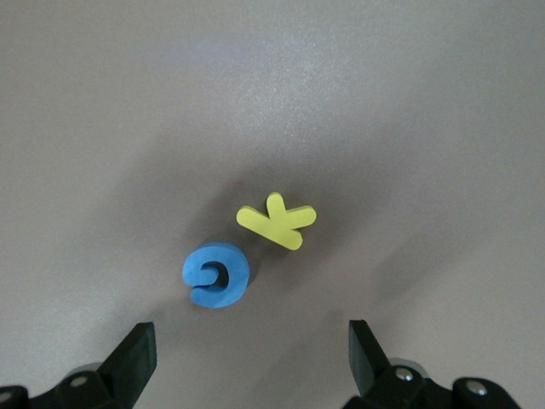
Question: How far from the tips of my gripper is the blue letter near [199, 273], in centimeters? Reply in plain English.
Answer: The blue letter near [199, 273] sits 3.8 centimeters from the gripper's fingertips.

